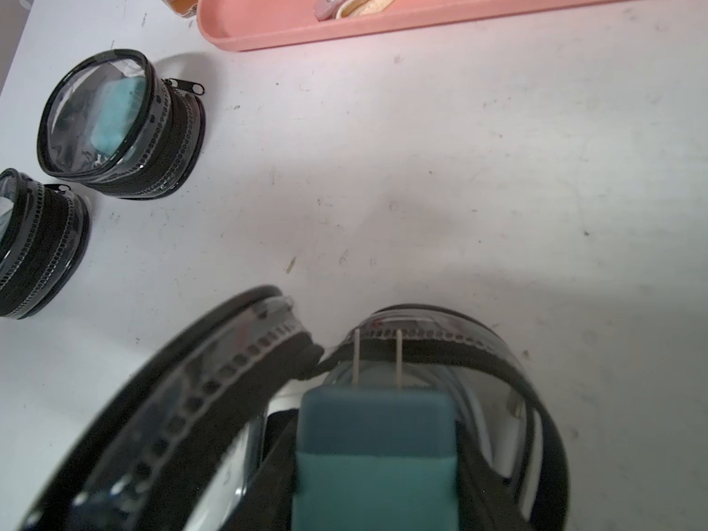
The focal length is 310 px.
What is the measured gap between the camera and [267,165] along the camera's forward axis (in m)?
0.172

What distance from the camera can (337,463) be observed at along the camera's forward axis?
75mm

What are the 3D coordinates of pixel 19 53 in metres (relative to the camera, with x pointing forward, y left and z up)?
(0.364, 0.369, 0.220)

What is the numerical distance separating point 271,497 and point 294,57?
19.2cm

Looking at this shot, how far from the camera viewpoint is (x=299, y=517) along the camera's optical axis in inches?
2.93

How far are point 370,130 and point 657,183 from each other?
111mm

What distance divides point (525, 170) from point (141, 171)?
19.7 cm

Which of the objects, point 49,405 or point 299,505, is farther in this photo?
point 49,405

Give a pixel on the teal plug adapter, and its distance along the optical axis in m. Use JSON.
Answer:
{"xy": [376, 418], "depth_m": 0.077}

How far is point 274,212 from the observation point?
0.164 metres

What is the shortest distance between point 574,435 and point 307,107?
17.6cm

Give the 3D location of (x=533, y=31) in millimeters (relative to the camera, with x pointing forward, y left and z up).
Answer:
(121, -74, 90)

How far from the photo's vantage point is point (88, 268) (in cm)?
22.8

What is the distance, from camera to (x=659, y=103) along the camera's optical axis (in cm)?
9.8

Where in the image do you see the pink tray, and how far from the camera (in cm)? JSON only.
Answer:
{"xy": [413, 20], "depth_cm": 14.1}

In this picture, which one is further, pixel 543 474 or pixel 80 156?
pixel 80 156

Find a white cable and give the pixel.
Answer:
(476, 418)

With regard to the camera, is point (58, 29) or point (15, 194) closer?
point (15, 194)

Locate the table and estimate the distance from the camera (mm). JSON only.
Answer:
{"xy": [460, 178], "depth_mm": 124}

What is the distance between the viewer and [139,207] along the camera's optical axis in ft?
0.707

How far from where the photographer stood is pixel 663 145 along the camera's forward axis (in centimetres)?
9.6
